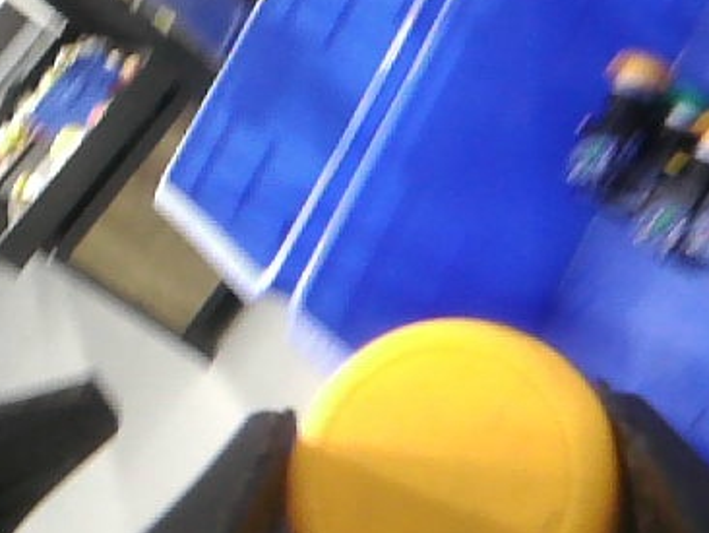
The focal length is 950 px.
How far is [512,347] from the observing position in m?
0.108

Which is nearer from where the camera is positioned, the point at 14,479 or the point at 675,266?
the point at 14,479

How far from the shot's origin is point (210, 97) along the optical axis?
1.019 meters

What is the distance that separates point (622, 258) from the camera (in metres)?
0.577

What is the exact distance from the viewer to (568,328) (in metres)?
0.591

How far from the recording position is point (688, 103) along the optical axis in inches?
21.06

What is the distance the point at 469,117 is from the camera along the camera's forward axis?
566 mm

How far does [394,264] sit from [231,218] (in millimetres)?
505

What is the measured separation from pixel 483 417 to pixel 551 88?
1.655 feet

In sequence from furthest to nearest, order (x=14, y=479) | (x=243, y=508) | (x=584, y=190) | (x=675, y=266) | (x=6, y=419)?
(x=584, y=190) → (x=675, y=266) → (x=6, y=419) → (x=14, y=479) → (x=243, y=508)

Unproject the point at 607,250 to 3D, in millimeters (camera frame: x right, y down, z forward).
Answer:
(159, -10, 591)

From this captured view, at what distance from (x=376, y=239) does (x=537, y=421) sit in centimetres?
45.9

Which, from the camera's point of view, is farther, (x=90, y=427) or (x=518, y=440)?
(x=90, y=427)

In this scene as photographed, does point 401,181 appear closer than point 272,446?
No

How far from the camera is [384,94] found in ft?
1.991

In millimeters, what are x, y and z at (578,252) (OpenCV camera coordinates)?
(146, -9, 612)

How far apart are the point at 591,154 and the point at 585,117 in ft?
0.193

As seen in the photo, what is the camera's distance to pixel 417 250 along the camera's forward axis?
0.573m

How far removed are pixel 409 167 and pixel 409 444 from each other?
0.462 meters

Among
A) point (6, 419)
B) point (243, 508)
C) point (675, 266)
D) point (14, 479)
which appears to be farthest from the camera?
point (675, 266)

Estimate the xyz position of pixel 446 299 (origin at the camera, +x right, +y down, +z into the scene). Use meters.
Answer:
(0.057, 0.020, 0.587)

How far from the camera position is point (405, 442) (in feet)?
0.343

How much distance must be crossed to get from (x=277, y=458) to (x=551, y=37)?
0.513 m
